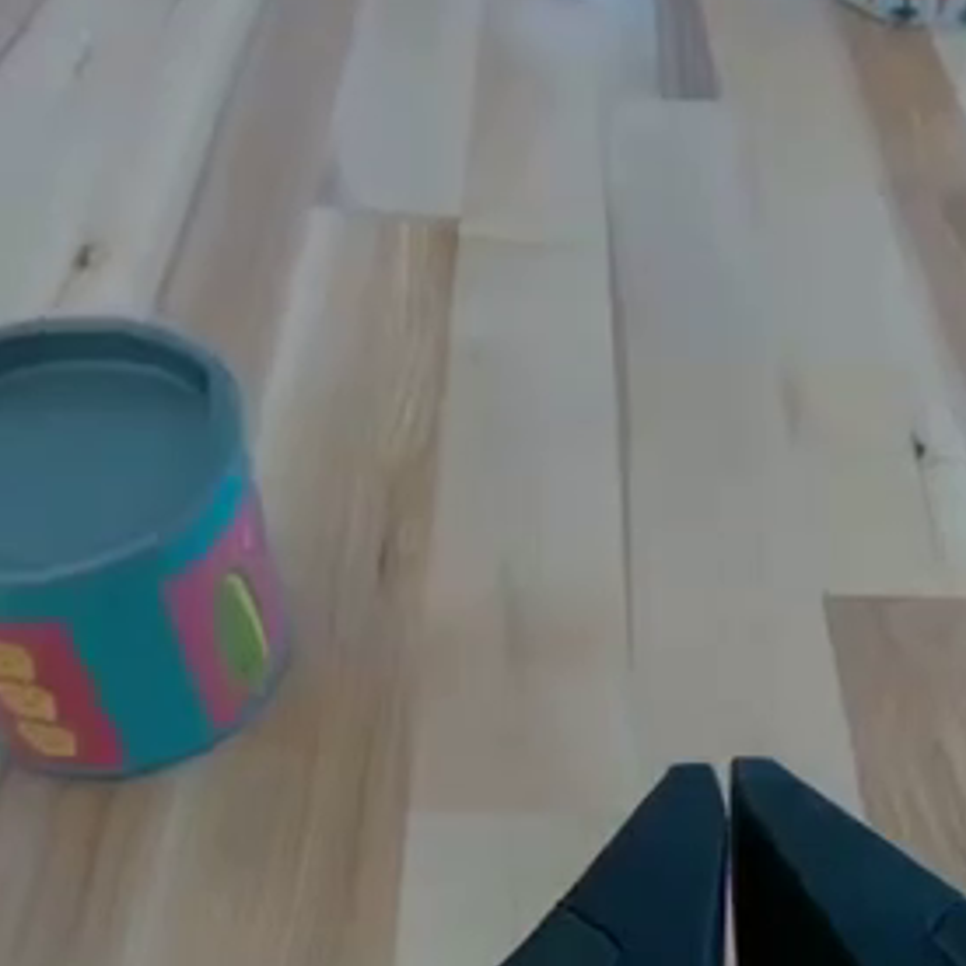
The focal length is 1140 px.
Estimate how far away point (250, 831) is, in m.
0.203
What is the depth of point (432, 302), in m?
0.307
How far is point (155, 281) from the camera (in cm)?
30.2
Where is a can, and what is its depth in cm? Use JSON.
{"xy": [40, 477], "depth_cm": 17.7}
